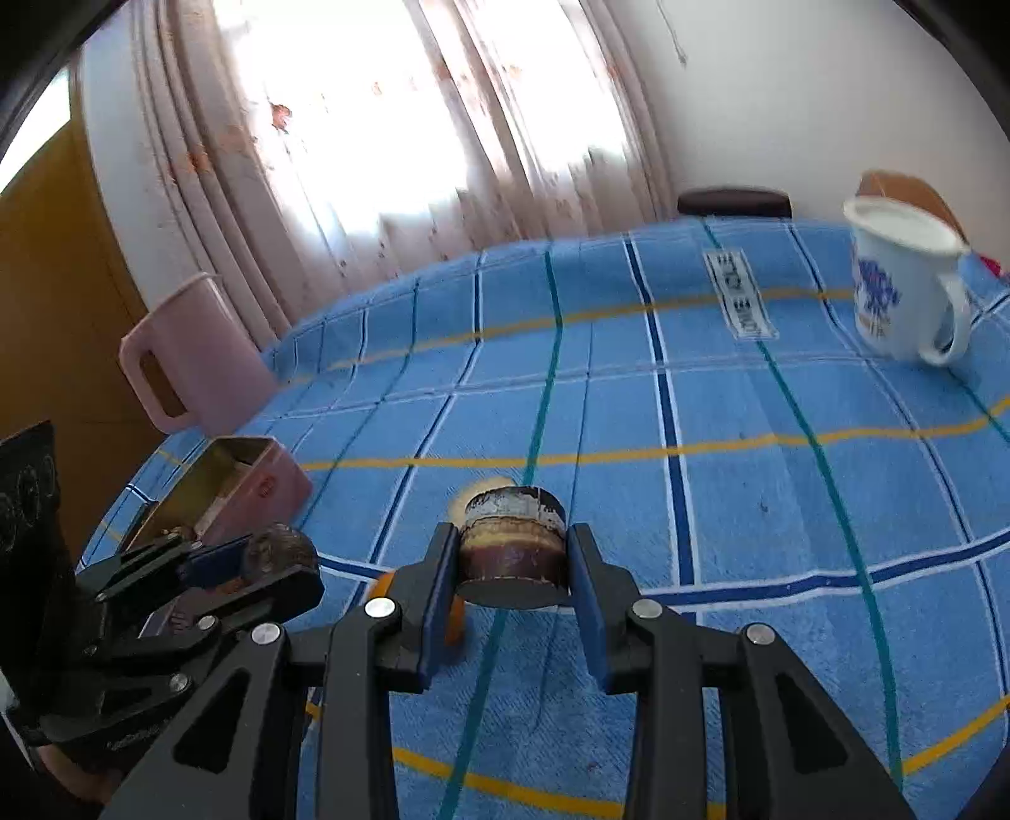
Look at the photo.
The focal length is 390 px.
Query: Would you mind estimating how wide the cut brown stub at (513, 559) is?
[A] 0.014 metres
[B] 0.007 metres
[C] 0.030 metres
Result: C
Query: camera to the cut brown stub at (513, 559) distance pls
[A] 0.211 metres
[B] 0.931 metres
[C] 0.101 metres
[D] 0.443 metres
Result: C
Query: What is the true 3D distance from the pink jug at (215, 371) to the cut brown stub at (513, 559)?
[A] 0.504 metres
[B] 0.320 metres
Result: A
